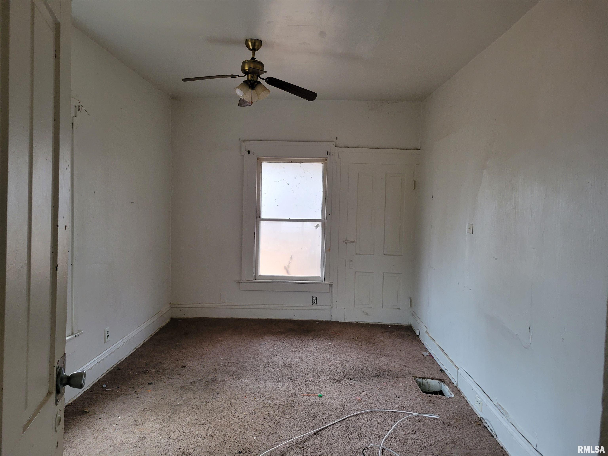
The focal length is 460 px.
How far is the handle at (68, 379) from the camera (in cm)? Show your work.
Endpoints: (65, 352), (55, 405)
Actual span: about 15.4 cm
Span in pixels = sqrt((65 - 55)^2 + (405 - 352)^2) = 54 px
Depth = focal length * actual span / span in pixels = 460 * 15.4 / 54 = 131.2 cm
